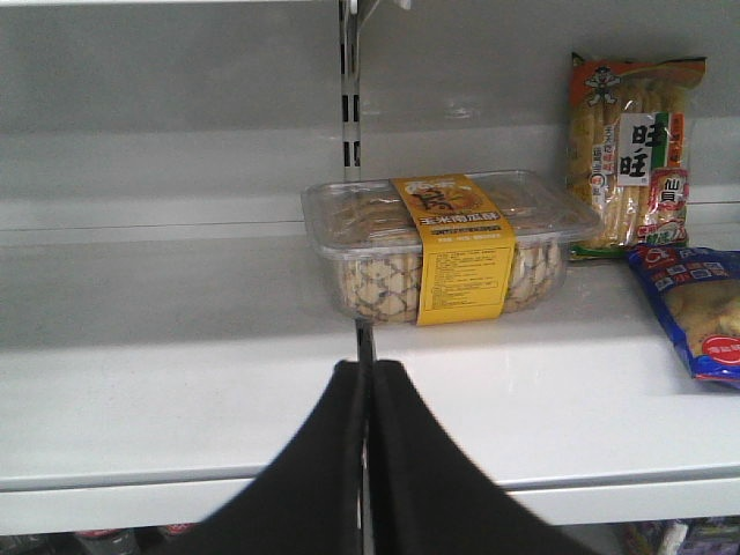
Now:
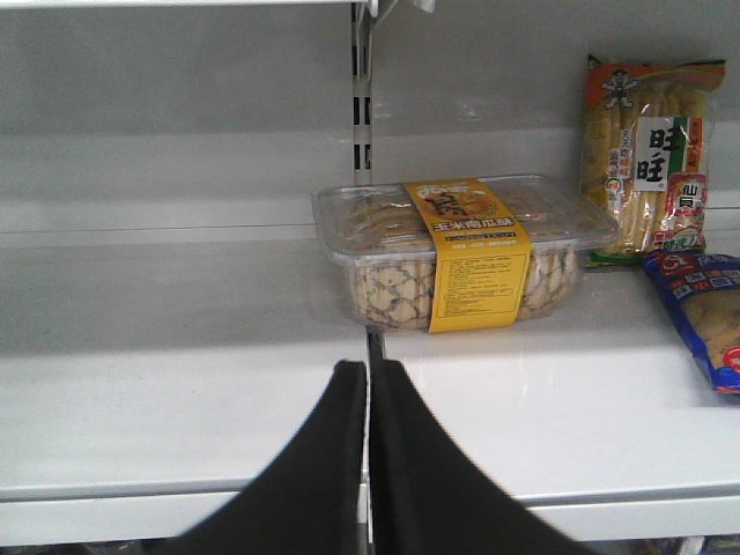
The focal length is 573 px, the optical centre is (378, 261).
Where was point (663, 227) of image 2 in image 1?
[646, 221]
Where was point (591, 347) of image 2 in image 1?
[575, 338]
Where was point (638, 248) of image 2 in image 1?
[622, 241]
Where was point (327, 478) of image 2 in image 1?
on the gripper
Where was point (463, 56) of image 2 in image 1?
[449, 54]
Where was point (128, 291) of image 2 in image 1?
[121, 288]
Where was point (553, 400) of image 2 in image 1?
[537, 389]
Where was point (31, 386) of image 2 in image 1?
[26, 380]
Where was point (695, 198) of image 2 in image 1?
[677, 192]
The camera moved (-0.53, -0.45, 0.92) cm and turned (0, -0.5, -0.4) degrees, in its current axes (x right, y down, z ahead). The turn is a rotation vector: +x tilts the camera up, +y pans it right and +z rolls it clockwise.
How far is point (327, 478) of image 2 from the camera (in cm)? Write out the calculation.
Match in image 1: it moves with the camera, so can't triangulate
Estimated depth: about 7.5 cm
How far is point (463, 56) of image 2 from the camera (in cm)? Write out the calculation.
Match in image 1: (449, 54)
Lens distortion: small
Without the rotation = (449, 54) rotated by (0, 0.5, 0.4) degrees = (456, 54)
Parallax in x = 456 - 463 = -7 px, too small to triangulate
Estimated depth: about 56.5 cm
